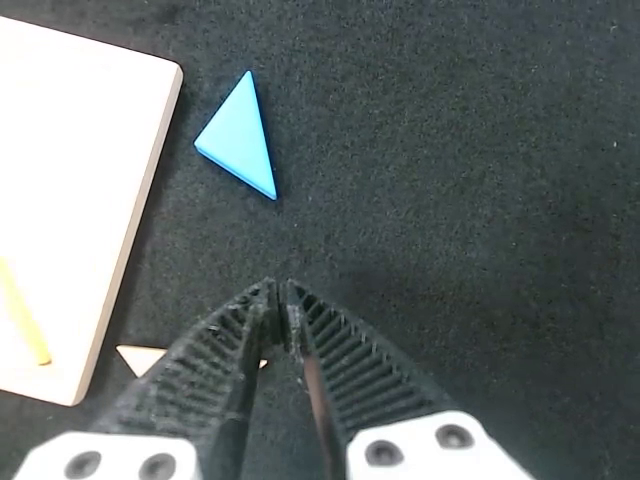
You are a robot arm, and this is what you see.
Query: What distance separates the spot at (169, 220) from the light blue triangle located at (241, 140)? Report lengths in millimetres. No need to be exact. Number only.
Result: 38
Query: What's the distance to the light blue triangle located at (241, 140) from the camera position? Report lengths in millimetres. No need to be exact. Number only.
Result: 159
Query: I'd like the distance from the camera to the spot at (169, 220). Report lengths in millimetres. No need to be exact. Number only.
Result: 161
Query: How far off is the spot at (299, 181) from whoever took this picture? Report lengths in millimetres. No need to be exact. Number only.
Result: 166
